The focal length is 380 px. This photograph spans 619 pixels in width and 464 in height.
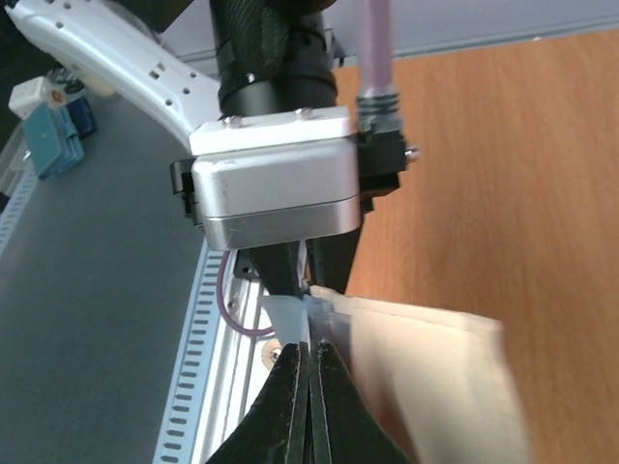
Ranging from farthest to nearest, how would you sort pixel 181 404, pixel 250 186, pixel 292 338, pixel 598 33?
pixel 598 33
pixel 181 404
pixel 292 338
pixel 250 186

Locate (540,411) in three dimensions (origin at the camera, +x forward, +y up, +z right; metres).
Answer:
(0.304, -0.147, 0.189)

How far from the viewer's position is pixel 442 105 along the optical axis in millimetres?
471

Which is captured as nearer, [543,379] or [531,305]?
[543,379]

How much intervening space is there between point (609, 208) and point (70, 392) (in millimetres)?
597

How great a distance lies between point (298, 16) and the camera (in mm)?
165

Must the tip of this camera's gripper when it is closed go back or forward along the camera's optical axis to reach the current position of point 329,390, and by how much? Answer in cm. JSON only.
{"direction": "back", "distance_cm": 2.8}

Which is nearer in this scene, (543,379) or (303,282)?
(303,282)

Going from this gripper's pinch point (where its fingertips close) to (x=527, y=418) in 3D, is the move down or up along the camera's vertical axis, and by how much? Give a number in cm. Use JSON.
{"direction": "down", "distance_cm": 11.9}

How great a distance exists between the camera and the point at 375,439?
5.3cm

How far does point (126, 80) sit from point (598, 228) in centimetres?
45.5

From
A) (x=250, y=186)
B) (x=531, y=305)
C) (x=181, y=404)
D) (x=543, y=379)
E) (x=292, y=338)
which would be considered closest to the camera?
(x=250, y=186)

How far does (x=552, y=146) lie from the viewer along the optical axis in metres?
0.41

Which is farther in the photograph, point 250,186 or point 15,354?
point 15,354

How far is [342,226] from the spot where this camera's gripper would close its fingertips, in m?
0.04

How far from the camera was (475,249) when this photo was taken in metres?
0.38

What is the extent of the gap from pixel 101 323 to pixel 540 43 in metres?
0.65

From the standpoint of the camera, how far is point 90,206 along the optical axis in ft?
1.81

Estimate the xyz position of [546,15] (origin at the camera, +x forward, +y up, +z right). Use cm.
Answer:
(53.6, 30.4, 34.2)

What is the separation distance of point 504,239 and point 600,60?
0.26 m

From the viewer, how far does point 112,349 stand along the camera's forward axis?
0.43m

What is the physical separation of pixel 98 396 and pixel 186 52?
55.5cm

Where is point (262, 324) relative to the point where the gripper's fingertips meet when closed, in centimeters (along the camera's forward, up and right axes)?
(30.6, -6.7, -4.7)

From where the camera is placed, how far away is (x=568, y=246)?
356 mm

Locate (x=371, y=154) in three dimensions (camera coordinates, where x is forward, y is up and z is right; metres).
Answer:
(0.103, 0.020, 0.018)

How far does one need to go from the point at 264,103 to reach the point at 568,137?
38.8 centimetres

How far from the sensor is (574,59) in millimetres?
451
